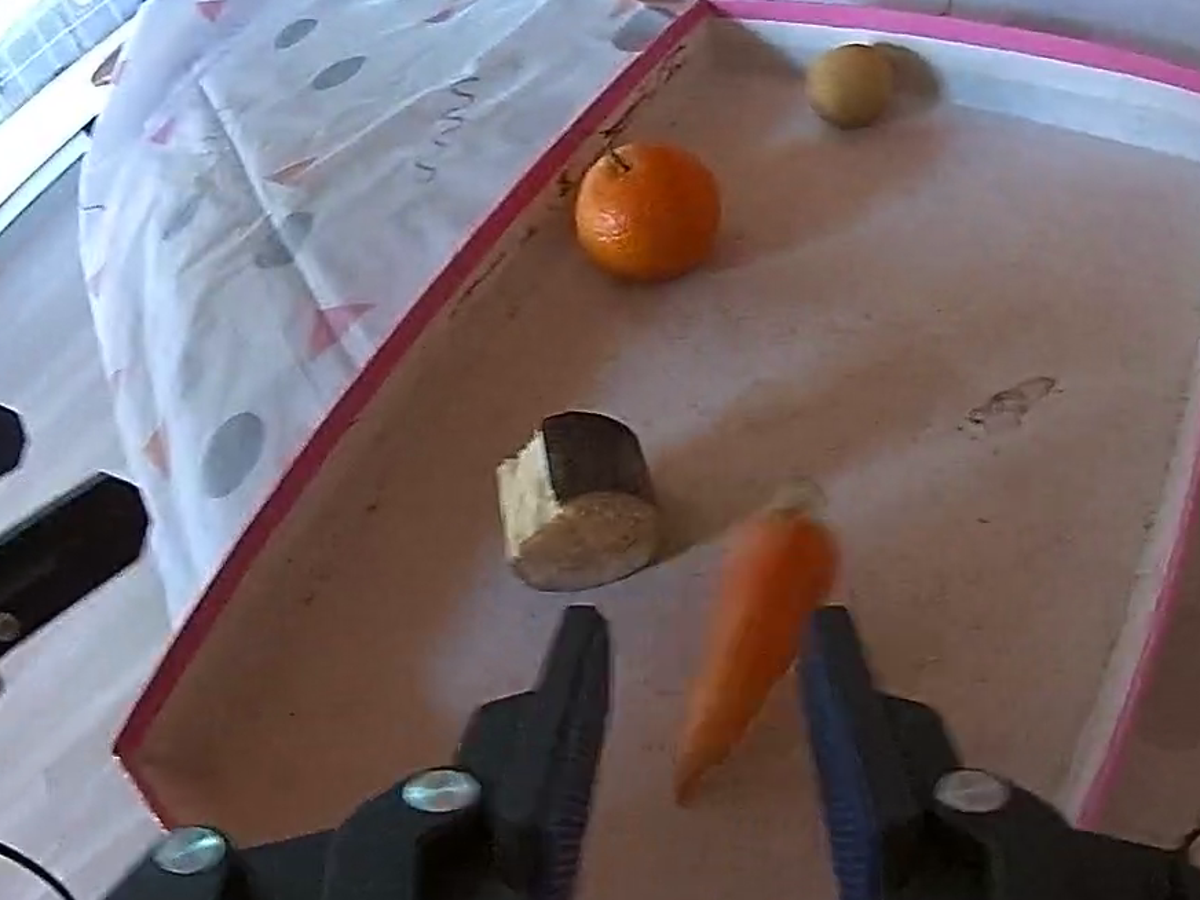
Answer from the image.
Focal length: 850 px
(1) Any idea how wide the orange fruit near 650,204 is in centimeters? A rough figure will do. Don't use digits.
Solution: Four centimetres.
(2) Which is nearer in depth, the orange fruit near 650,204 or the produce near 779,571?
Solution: The produce.
